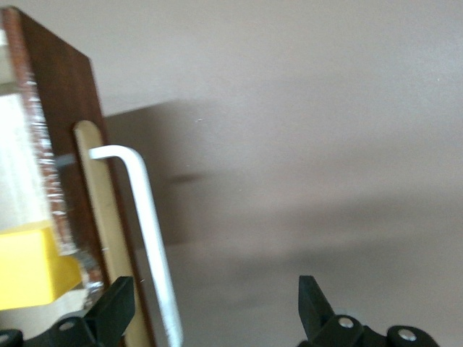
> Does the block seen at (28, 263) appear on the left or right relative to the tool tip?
left
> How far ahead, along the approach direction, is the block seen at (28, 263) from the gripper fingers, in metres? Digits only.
0.017
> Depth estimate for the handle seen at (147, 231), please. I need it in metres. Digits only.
0.186
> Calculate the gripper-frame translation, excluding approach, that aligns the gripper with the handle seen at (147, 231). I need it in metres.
0.047 left, 0.024 up
